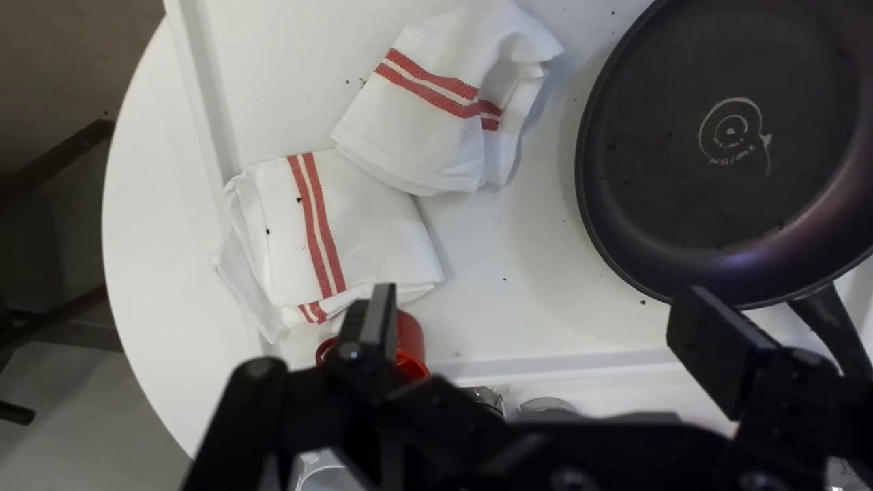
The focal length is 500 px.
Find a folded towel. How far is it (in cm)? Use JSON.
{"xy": [372, 226], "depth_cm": 48.6}
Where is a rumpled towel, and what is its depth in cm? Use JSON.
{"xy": [422, 129], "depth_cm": 40.7}
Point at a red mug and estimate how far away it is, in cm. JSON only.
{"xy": [410, 334], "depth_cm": 50.0}
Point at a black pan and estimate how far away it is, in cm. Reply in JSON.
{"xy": [723, 151], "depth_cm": 46.5}
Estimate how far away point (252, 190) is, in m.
0.468
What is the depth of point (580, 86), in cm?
44.5
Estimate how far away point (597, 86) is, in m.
0.405
